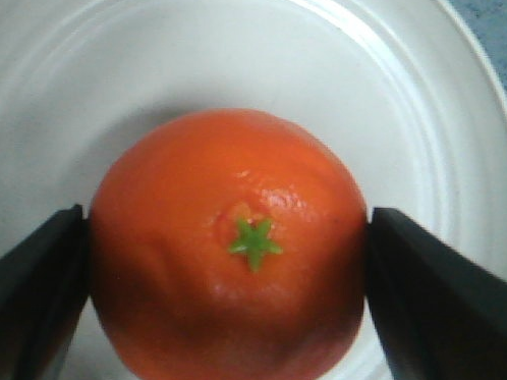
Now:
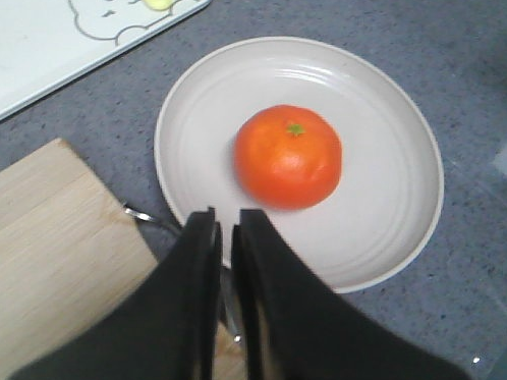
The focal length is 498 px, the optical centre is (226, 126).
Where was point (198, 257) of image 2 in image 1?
on the gripper
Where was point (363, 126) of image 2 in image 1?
[375, 94]
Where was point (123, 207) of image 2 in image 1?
out of view
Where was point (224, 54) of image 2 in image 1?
out of view
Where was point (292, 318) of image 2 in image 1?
on the gripper
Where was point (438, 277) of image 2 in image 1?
out of view
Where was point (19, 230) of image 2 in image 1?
out of view
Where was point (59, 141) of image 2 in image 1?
out of view
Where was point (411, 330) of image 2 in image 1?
out of view
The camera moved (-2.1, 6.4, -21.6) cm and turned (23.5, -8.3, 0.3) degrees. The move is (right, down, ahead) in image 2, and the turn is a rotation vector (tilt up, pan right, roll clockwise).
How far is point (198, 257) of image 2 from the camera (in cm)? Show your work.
Same point in image 1: it moves with the camera, so can't triangulate
Estimated depth ≈ 9.5 cm
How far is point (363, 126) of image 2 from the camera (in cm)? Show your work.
Same point in image 1: (375, 94)
Lens distortion: small
With the camera's turn undone = (375, 94) rotated by (-23.5, 8.3, -0.3) degrees = (471, 309)
Disparity in y = 309 − 126 = 183 px
Pixels from centre = 309 − 126 = 183 px
Depth = (focal length × move down − pixels from centre × move ahead) / disparity = (498 × 6.4 − 183 × (-21.6)) / 183 = (3187.2 − (-3952.8)) / 183 = 7140 / 183 = 39.0 cm
